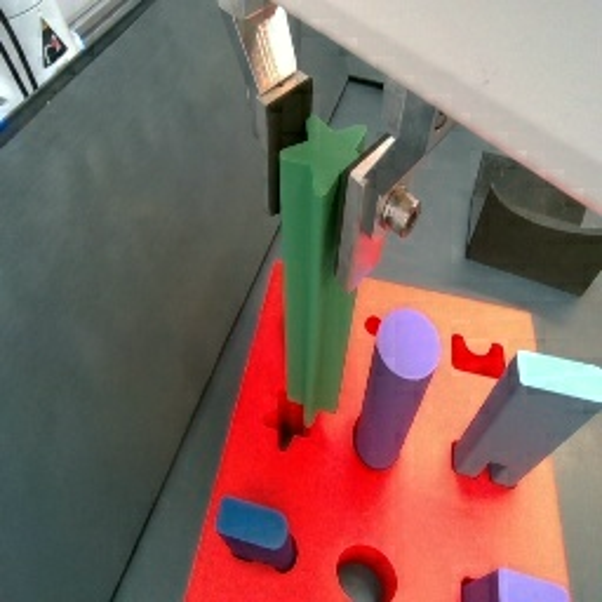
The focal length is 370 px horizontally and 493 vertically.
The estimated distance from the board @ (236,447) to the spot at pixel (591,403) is 21.2 centimeters.
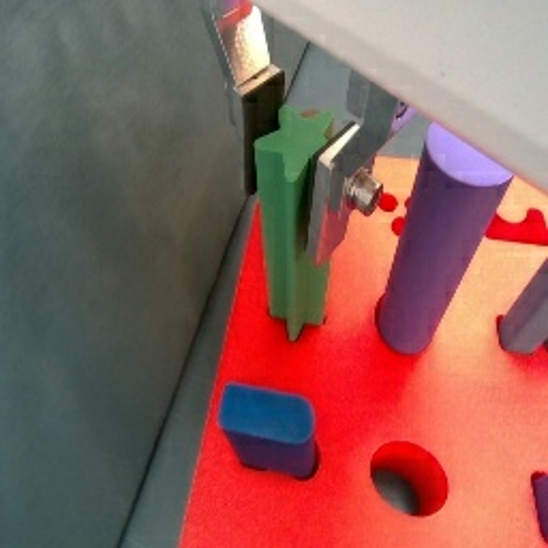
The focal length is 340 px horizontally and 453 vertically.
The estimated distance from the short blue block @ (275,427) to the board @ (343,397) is 6.2 centimeters.
